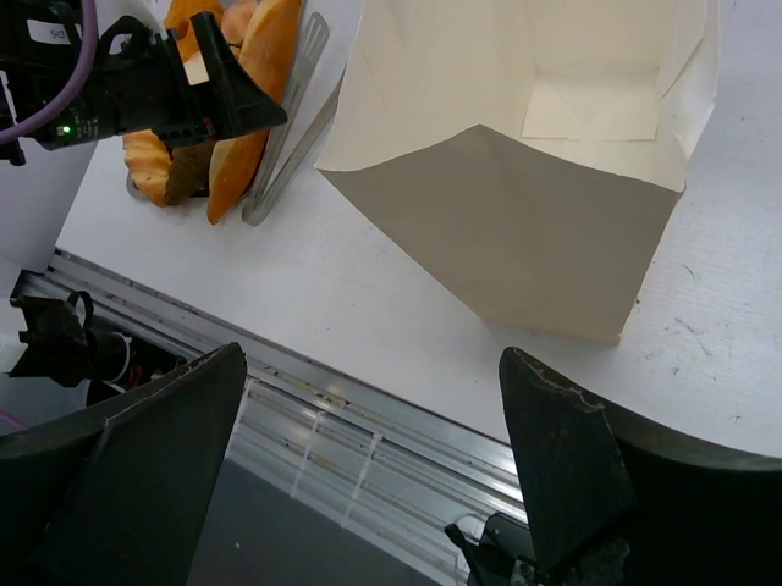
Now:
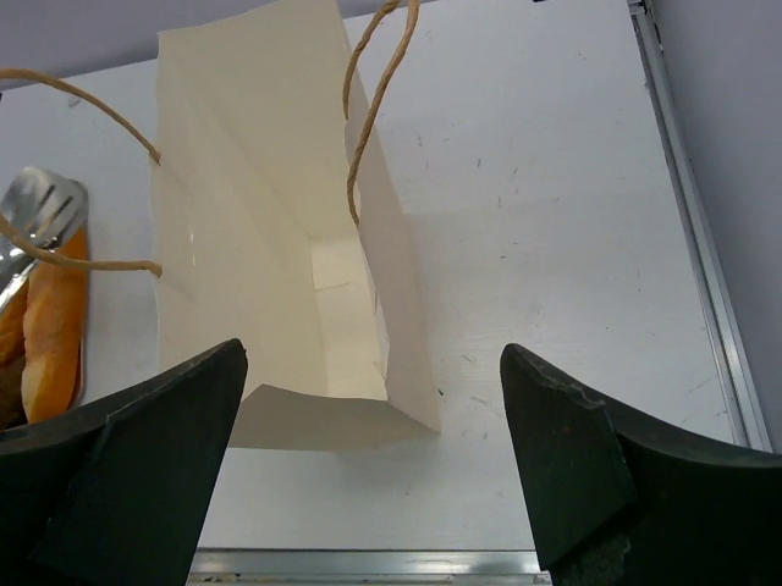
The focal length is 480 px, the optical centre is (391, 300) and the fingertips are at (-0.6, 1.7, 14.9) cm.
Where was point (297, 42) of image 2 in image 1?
out of view
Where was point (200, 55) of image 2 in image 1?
out of view
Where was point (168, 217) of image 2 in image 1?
out of view
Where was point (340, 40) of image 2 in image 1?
out of view
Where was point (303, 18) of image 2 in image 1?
out of view
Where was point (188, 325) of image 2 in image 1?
[391, 56]
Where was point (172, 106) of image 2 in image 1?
out of view
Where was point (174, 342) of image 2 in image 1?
[370, 62]
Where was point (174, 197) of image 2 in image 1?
out of view
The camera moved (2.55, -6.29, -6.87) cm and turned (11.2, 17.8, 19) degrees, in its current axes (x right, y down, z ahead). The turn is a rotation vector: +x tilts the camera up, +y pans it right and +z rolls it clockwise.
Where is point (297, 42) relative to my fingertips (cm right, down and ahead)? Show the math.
In image 1: out of view, so can't triangulate
Depth ≈ 31.9 cm
Right of the camera ≈ -6.3 cm
Down from the camera ≈ -17.4 cm
From the fingertips = (right, down, depth) - fingertips = (-6.3, -17.4, 31.9) - (-0.6, 1.7, 14.9) = (-5.7, -19.1, 17.0) cm
Between the fingers? no
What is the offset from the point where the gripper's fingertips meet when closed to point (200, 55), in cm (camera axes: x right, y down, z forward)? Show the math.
In image 1: out of view, so can't triangulate
Depth ≈ 31.3 cm
Right of the camera ≈ -12.6 cm
Down from the camera ≈ -16.2 cm
From the fingertips = (right, down, depth) - fingertips = (-12.6, -16.2, 31.3) - (-0.6, 1.7, 14.9) = (-12.0, -17.9, 16.4) cm
Between the fingers? no
